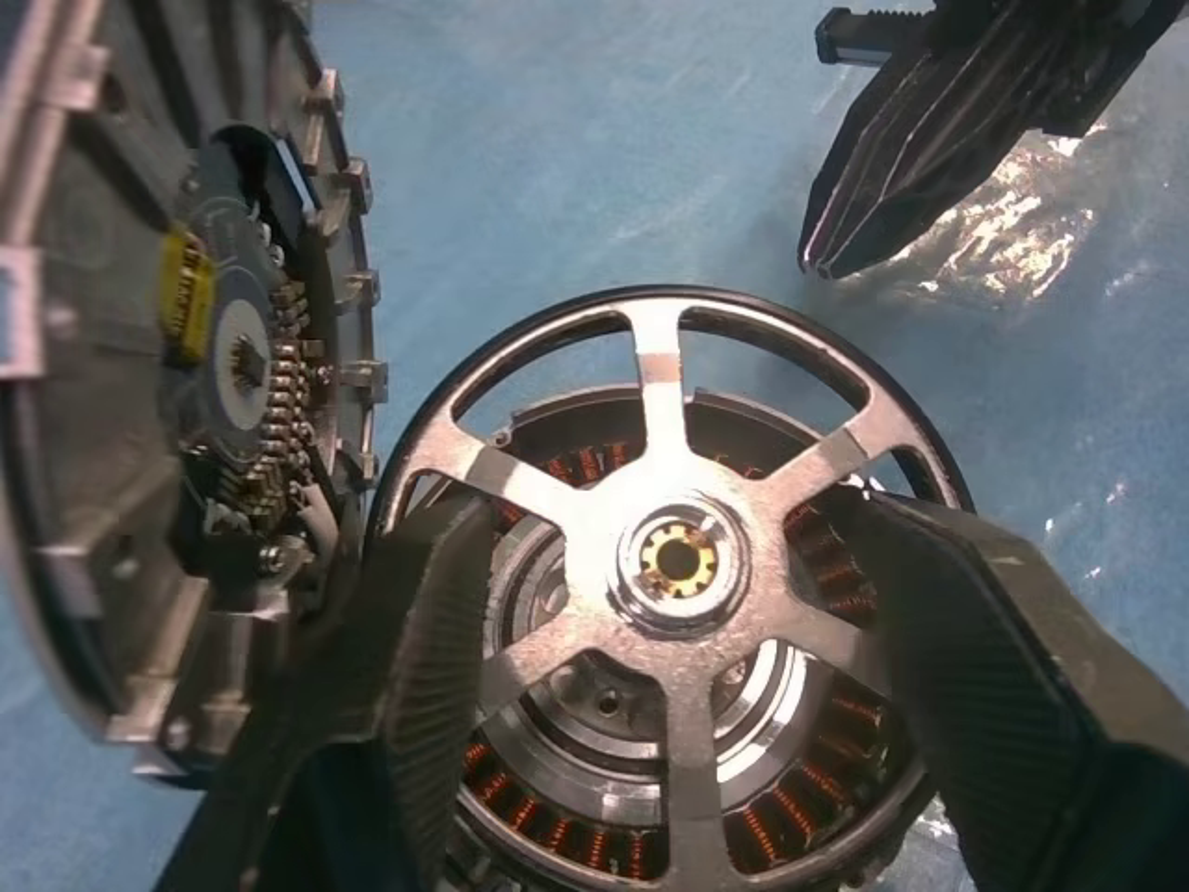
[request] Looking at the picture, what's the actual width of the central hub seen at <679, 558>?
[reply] 1.6 centimetres
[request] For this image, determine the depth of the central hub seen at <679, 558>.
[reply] 9.6 centimetres
